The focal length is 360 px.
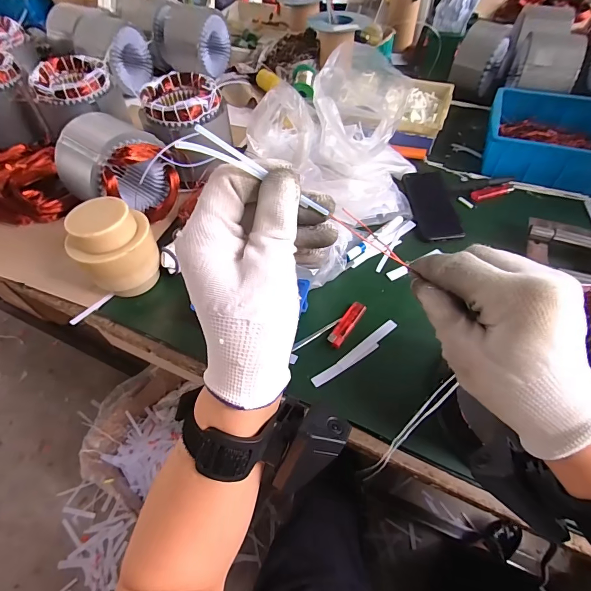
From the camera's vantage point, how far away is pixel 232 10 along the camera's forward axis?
133.8 cm

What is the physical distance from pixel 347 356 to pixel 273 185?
36.1 cm

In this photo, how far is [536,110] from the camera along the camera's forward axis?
0.804m

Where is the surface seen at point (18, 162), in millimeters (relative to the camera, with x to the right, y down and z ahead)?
(-567, -270, 759)

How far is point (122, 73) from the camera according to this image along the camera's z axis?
0.980 metres

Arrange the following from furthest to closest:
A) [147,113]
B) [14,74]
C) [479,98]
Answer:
[479,98] → [14,74] → [147,113]

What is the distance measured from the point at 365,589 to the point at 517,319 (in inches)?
22.34

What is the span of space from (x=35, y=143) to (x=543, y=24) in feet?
4.001

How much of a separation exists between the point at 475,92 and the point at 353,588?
1.067 metres

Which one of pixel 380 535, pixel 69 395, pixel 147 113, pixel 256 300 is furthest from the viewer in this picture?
pixel 69 395

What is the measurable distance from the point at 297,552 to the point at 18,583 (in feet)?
3.214

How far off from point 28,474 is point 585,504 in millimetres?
1500

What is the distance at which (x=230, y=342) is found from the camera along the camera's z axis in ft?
0.581

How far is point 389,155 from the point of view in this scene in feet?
2.435

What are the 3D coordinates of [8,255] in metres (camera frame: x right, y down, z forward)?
(-0.516, -0.068, 0.657)

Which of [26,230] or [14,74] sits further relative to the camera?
[14,74]

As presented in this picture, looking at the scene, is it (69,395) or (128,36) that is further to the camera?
(69,395)

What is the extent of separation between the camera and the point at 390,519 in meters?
1.052

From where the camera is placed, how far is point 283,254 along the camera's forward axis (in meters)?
0.182

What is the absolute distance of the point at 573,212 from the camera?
0.689m

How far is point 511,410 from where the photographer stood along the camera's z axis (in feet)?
0.594

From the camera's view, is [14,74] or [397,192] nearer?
[397,192]

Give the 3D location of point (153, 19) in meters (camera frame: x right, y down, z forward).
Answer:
(-0.393, -0.760, 1.049)
